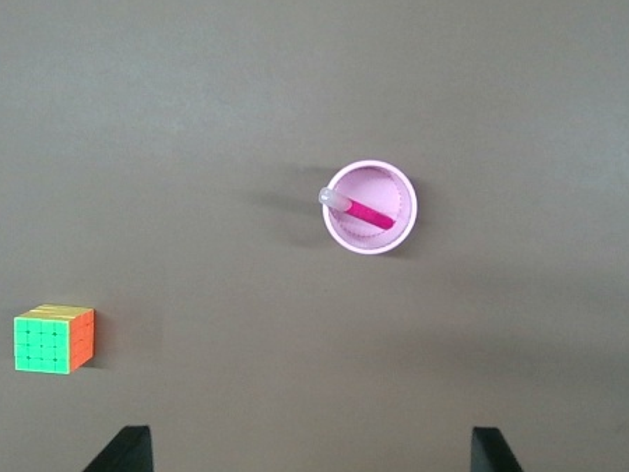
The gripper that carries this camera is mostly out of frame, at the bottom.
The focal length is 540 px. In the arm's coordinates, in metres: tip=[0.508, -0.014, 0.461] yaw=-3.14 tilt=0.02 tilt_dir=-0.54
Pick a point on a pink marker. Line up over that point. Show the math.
Pink marker: at (331, 198)
Going straight down, the gripper lands at: (345, 280)
Error right in the picture ≈ -0.008 m
Error up in the picture ≈ 0.090 m
Picture right, in the arm's axes = (cos(yaw), sin(yaw)) = (cos(-3.14), sin(-3.14)) = (-1.000, -0.002)
Picture up, in the arm's axes = (-sin(yaw), cos(yaw)) = (0.002, -1.000)
Move = error right * picture right + error up * picture up = -0.008 * (-1.000, -0.002) + 0.090 * (0.002, -1.000) = (0.008, -0.090) m
New position = tip + move = (0.508, -0.014) + (0.008, -0.090) = (0.516, -0.104) m
Length of the move = sqrt(0.008^2 + (-0.090)^2) = 0.090 m
Lined up already (within 0.02 m)? 0.090 >= 0.02, so no
